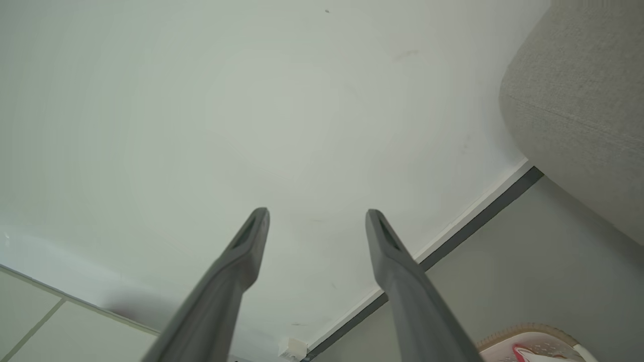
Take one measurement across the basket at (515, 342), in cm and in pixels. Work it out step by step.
True size: about 12.8 cm
Opposite edges: (479, 342), (577, 342)
Apparent size = 577 - 479 = 98 px
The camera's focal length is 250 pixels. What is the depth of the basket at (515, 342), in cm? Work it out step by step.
Depth = focal length * true size / apparent size = 250 * 12.8 / 98 = 32.7 cm
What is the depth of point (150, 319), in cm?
102.0
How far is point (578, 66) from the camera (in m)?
0.23
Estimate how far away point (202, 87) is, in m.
0.51
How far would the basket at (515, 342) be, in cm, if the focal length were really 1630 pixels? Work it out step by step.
Depth = focal length * true size / apparent size = 1630 * 12.8 / 98 = 212.9 cm
